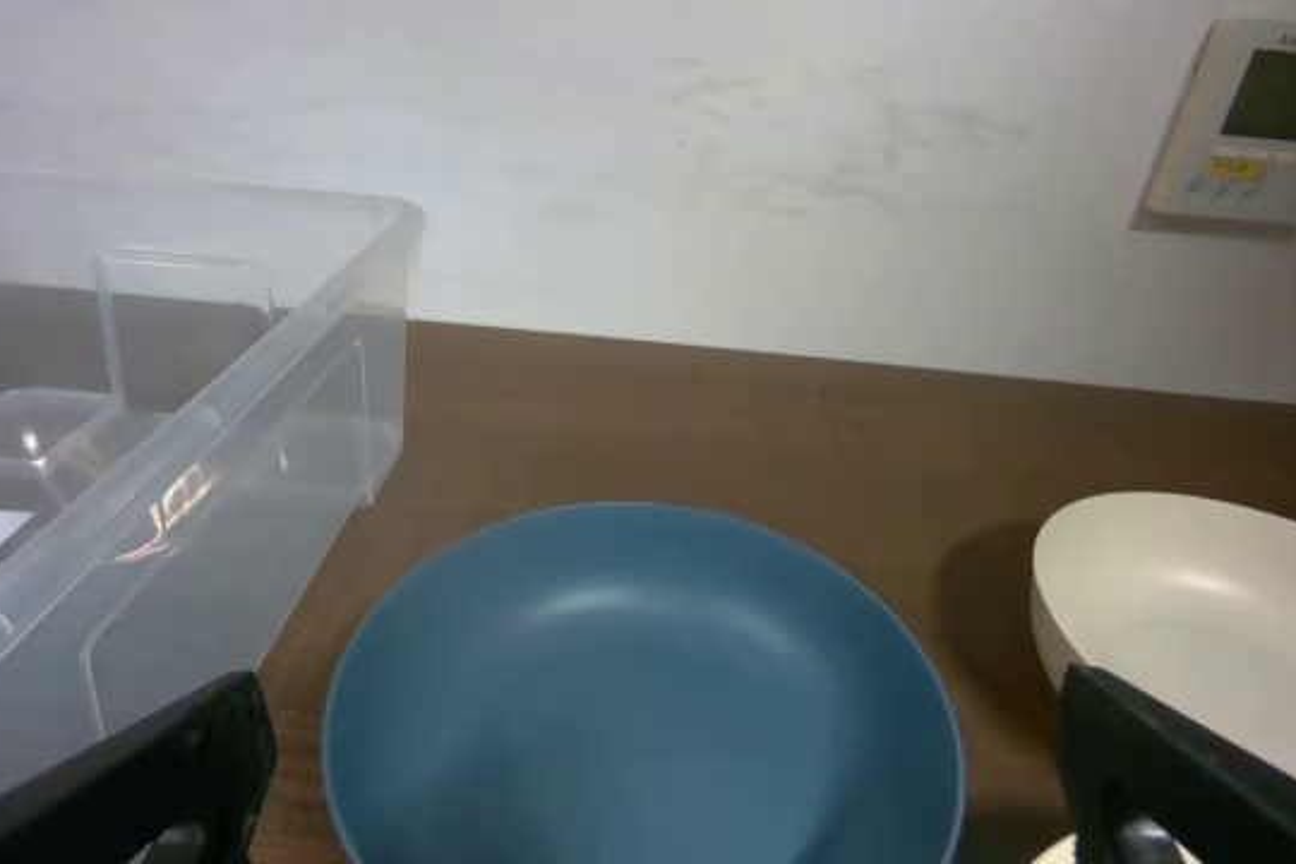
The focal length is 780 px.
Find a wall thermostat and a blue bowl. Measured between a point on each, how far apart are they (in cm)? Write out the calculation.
Wall thermostat: pixel (1292, 121), depth ≈ 52.6 cm
Blue bowl: pixel (642, 697), depth ≈ 31.3 cm
Offset across the image ≈ 54.5 cm
Depth offset = 52.6 - 31.3 = 21.3 cm
Total distance = √(offset across the image² + depth offset²) = √(54.5² + 21.3²) = 58.5 cm
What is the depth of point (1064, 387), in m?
0.625
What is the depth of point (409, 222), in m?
0.387
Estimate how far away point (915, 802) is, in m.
0.246
